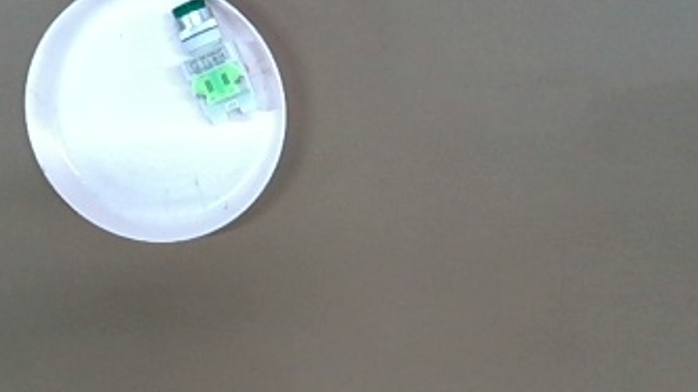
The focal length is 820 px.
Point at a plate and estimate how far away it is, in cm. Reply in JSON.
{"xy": [125, 142], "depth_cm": 58.8}
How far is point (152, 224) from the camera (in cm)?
59.2
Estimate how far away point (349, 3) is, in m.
0.548
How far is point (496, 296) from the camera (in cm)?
57.9
